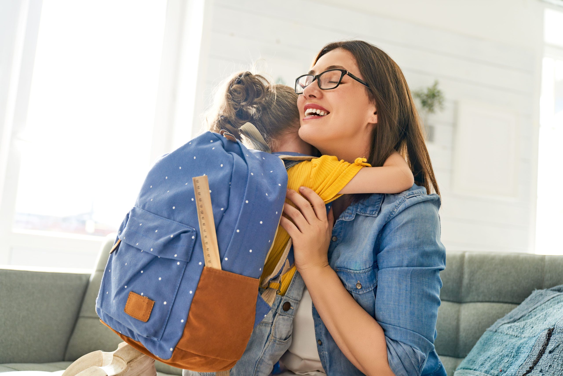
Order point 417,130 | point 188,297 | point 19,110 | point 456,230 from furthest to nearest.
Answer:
point 456,230, point 19,110, point 417,130, point 188,297

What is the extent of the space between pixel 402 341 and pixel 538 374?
0.54 meters

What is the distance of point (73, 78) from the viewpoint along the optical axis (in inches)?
105

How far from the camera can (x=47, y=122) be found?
2562mm

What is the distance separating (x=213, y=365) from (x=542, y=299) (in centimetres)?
118

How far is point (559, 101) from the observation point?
12.1ft

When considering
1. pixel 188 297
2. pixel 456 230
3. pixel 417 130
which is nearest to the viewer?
pixel 188 297

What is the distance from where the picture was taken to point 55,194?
2586 mm

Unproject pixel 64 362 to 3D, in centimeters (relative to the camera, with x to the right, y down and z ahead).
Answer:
(-84, 67, 158)

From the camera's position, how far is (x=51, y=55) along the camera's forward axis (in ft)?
8.52

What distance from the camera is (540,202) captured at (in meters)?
3.62

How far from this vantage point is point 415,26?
123 inches

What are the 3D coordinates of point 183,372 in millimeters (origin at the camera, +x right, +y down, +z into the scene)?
(-251, 472, 1051)

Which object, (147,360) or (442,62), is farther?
(442,62)

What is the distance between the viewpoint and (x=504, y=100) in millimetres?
3318

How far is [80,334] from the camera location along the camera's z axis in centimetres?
161

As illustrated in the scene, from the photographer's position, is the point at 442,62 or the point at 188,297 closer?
the point at 188,297

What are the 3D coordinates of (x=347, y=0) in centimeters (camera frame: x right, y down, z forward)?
(48, -135, 296)

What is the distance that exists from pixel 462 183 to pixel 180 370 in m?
2.48

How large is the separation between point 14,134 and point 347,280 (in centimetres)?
235

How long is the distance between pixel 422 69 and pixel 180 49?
1807mm

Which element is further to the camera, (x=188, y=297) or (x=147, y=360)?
(x=147, y=360)

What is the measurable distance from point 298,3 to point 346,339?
253 cm
